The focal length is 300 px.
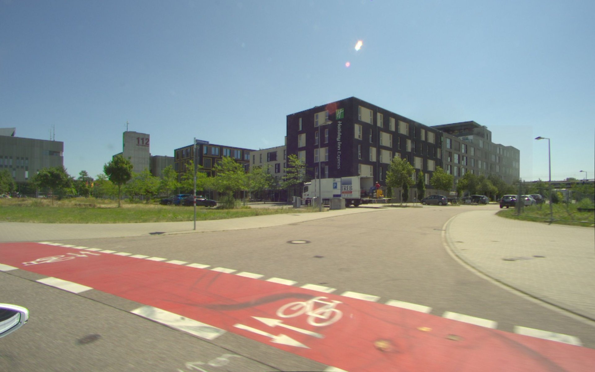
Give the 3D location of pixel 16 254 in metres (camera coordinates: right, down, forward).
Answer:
(-7.15, 1.53, 7.73)

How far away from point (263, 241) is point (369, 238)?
3.88 m

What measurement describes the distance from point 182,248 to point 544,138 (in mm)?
38780

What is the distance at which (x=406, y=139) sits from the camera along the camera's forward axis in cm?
5962

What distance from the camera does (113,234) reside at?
37.4ft

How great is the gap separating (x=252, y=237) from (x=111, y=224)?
8.37 m

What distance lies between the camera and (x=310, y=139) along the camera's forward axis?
54100 millimetres

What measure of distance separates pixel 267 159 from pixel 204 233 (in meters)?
67.8

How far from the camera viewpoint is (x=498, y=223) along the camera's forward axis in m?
16.4

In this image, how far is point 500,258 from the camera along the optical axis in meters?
7.46

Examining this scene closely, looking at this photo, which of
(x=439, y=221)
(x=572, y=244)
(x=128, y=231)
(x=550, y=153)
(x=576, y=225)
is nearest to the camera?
(x=572, y=244)

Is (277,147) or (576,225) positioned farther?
(277,147)

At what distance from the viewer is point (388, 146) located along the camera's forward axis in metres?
54.8

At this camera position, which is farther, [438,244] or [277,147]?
[277,147]

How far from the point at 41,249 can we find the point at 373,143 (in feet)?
159

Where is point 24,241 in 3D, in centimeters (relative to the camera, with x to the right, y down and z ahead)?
(-877, 156, 977)

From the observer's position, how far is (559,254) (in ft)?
25.8

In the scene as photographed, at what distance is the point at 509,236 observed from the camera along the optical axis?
11.7m

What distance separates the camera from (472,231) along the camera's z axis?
544 inches

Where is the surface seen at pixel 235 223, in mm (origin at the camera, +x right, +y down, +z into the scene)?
(-3312, 1629, 16055)

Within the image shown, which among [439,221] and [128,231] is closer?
[128,231]

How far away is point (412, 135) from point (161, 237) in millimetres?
59296

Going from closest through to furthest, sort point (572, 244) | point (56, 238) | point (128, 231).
point (572, 244) < point (56, 238) < point (128, 231)
